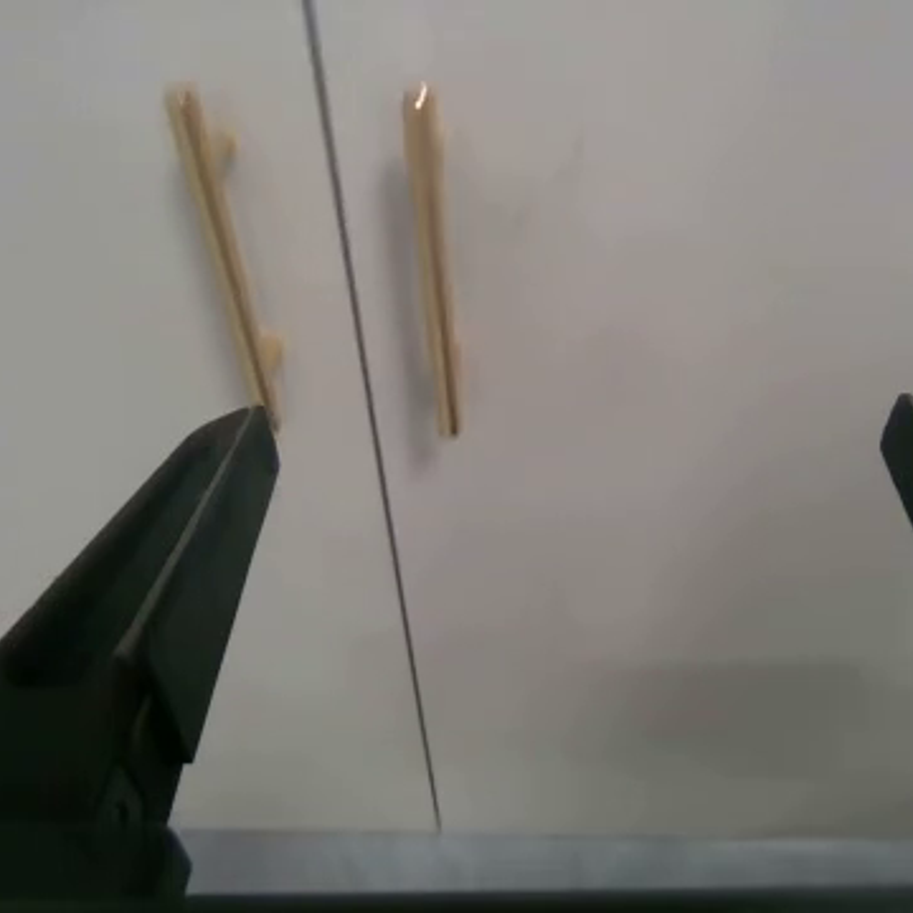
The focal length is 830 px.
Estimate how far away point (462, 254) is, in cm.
32.7
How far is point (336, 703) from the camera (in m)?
0.570
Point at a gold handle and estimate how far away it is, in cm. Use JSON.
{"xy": [206, 153], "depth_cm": 29.3}
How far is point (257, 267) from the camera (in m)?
0.334
